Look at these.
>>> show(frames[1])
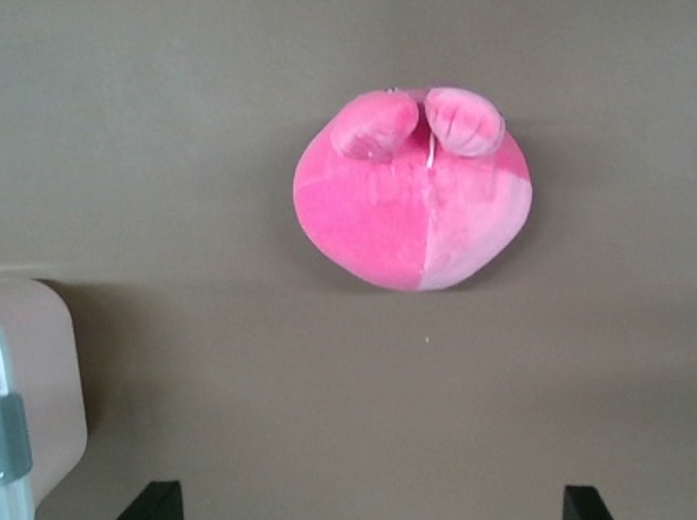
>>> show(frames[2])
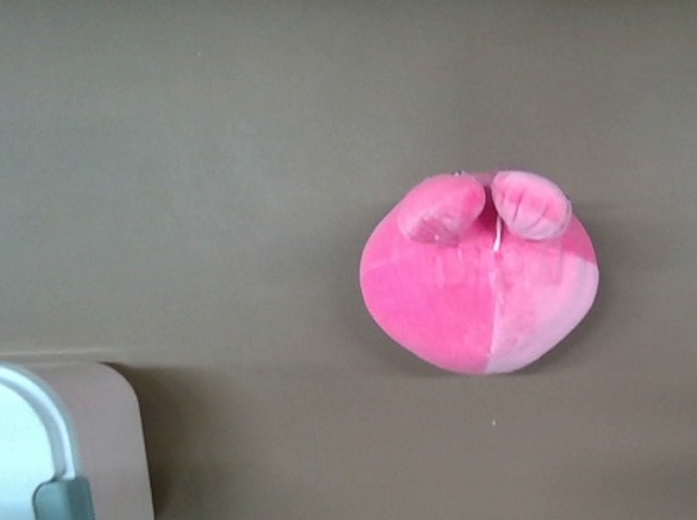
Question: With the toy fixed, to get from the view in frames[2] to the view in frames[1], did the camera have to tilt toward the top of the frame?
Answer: no

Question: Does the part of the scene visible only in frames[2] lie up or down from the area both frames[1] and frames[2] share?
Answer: up

